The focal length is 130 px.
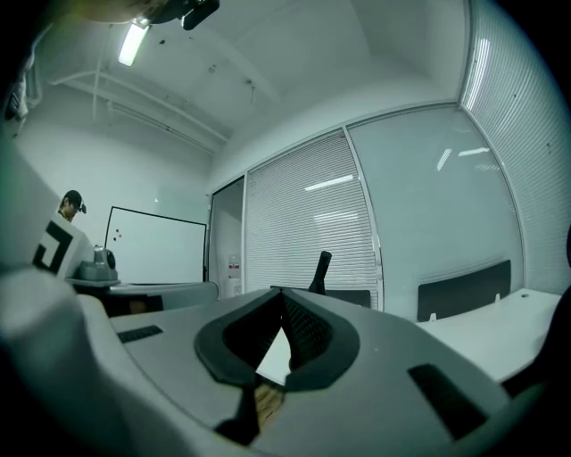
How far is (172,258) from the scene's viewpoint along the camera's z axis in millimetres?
1282

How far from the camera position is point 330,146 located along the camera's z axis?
3.492 feet

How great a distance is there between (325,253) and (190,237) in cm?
163.6

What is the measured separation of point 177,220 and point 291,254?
1433 millimetres

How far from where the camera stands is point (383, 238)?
75.2 centimetres

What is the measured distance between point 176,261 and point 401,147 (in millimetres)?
2429

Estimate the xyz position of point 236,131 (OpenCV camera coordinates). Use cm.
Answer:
(-84.8, -164.1, 198.0)

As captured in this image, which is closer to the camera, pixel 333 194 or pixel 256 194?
pixel 333 194

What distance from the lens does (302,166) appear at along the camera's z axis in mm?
1188

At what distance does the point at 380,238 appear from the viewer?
0.761 meters

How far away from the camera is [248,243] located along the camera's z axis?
1.368 m

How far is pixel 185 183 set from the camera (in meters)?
1.807

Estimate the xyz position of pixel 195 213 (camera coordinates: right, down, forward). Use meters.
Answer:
(-1.398, -0.193, 1.863)

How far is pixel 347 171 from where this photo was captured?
955 mm

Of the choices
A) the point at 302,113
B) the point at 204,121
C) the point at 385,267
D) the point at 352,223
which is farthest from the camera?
the point at 204,121

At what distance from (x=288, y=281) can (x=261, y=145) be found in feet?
5.115

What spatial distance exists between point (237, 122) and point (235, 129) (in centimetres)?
14.1

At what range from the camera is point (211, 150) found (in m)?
2.198

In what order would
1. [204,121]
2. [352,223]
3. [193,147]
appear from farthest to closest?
[193,147]
[204,121]
[352,223]

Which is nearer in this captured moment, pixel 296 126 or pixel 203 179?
pixel 296 126

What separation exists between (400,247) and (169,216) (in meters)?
2.552

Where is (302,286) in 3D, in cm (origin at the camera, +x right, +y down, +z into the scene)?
(12.5, 47.2, 98.8)

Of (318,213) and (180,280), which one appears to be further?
(180,280)
